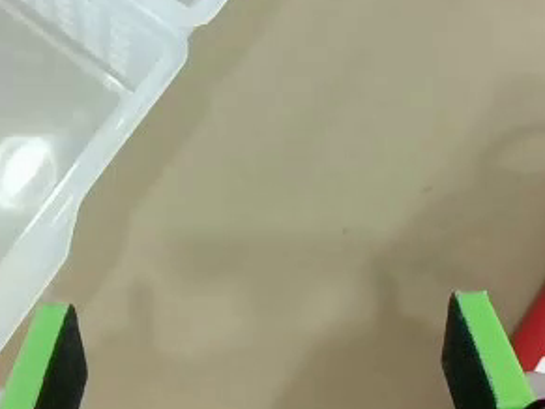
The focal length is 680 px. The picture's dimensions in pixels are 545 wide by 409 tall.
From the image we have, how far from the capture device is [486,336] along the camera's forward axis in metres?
0.117

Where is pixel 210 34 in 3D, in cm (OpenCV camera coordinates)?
(-2.5, -6.7, 26.2)

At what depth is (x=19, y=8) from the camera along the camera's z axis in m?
0.241

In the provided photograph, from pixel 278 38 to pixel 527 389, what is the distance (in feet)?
0.635

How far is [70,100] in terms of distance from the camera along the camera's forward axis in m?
0.246

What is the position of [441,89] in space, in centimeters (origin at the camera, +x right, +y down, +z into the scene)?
(7.1, -4.8, 27.8)

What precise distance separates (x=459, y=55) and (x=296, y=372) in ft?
0.487

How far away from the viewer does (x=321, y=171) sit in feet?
0.878

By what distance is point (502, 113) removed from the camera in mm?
283

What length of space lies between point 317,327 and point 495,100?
0.123 meters

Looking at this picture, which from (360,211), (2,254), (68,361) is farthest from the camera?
(360,211)

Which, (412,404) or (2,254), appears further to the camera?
(412,404)

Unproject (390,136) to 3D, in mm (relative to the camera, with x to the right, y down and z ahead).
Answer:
(48, -27, 274)

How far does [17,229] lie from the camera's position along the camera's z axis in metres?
0.241

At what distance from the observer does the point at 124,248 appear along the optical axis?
25.3 cm

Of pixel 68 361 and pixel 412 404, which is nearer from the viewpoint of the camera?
pixel 68 361

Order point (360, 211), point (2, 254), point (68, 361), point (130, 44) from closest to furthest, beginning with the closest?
point (68, 361), point (130, 44), point (2, 254), point (360, 211)

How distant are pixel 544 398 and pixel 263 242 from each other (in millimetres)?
168

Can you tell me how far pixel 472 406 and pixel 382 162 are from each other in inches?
6.56

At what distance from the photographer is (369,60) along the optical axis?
273mm

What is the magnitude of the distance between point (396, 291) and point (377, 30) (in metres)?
0.107

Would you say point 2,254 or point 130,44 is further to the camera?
point 2,254

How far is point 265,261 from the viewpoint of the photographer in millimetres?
263
